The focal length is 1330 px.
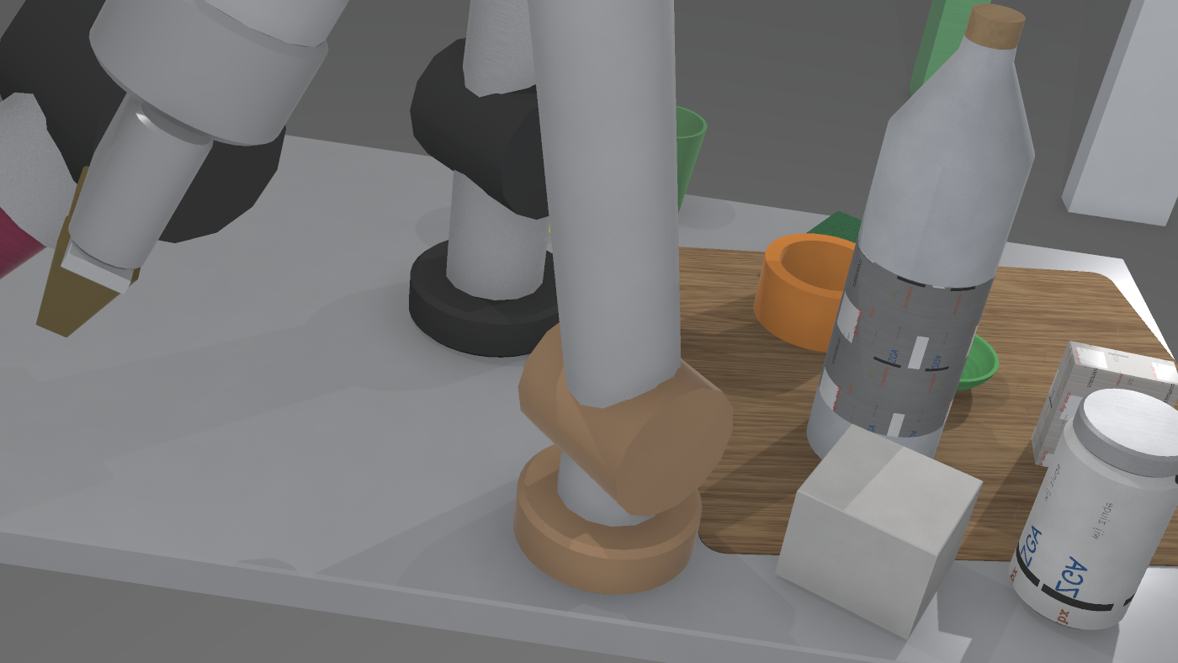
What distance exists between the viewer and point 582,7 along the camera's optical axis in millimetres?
561

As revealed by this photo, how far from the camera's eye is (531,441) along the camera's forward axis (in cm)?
88.0

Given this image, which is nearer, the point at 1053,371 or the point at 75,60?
the point at 75,60

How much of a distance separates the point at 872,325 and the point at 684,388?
0.580 ft

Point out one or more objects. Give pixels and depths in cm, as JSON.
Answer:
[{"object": "jar", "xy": [1100, 510], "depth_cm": 74.0}, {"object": "box", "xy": [877, 529], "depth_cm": 74.5}]

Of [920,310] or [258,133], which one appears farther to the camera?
[920,310]

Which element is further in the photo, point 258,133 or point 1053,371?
point 1053,371

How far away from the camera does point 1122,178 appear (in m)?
3.407

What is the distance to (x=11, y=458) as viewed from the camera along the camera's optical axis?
31.67 inches

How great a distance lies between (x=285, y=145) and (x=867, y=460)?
2.105ft

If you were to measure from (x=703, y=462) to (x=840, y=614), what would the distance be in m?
0.126

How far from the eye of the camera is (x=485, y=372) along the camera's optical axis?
3.082 ft

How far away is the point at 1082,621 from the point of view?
0.780 meters

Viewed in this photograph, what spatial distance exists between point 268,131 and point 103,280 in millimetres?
76

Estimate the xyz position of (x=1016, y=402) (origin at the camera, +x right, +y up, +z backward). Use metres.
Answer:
(0.318, -0.053, -0.988)

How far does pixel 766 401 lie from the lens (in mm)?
949

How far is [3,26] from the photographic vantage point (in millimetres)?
3638

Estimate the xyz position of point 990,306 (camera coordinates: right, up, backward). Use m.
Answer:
(0.333, 0.021, -1.103)
